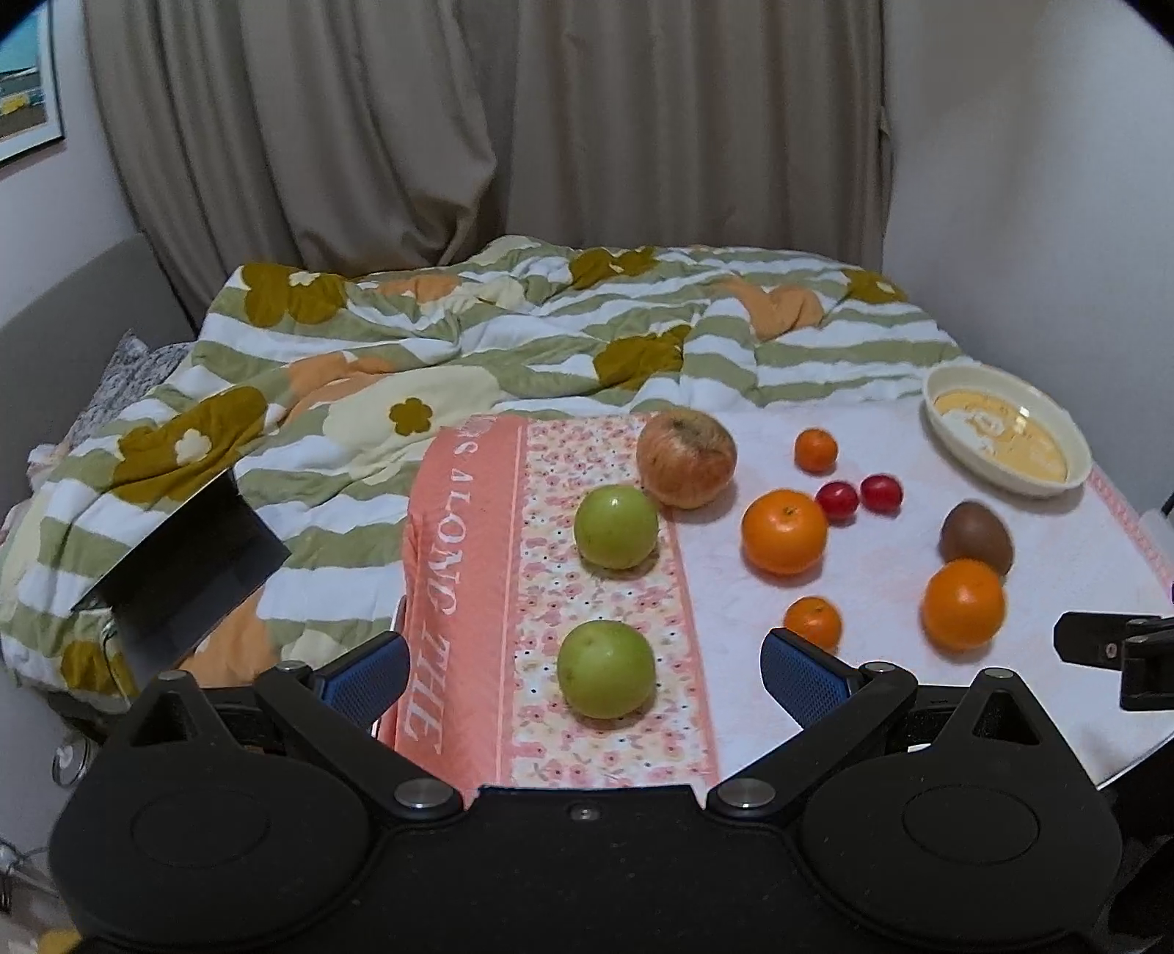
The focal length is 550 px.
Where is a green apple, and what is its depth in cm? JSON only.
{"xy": [605, 660], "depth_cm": 26.7}
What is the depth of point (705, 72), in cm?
106.3
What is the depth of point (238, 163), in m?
1.013
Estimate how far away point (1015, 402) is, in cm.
46.1
